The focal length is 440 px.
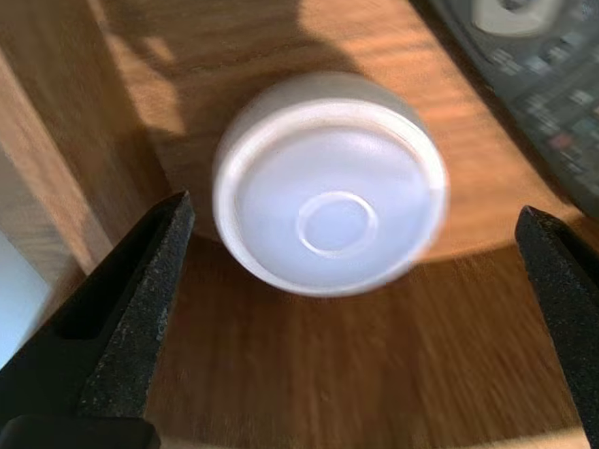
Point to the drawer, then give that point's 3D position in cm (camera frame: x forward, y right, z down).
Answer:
(22, 113), at (11.4, -7.0, -2.8)

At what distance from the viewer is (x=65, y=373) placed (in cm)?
7.2

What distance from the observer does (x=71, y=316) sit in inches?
3.35

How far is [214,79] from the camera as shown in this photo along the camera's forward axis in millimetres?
176

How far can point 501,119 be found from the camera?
191mm

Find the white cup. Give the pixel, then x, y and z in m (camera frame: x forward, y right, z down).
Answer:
[330, 181], at (0.142, 0.010, -0.014)

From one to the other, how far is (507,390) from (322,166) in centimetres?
11.5

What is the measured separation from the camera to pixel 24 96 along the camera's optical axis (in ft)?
0.368

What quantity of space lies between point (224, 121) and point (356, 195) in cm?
7.3

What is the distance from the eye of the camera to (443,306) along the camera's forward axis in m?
0.207

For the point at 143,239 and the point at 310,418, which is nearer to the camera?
the point at 143,239

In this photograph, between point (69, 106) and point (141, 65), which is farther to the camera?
point (141, 65)

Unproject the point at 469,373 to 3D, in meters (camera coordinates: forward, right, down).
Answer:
(0.177, 0.070, 0.061)

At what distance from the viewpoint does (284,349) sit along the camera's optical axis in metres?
0.182

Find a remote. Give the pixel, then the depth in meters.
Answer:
[565, 92], 0.164 meters

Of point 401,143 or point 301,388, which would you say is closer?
point 401,143

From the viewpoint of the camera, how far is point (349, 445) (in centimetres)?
15.4

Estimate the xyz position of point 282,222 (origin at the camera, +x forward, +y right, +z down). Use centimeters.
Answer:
(14.9, -0.6, -0.1)

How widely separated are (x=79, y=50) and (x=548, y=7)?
15.7cm

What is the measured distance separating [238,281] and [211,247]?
0.024m
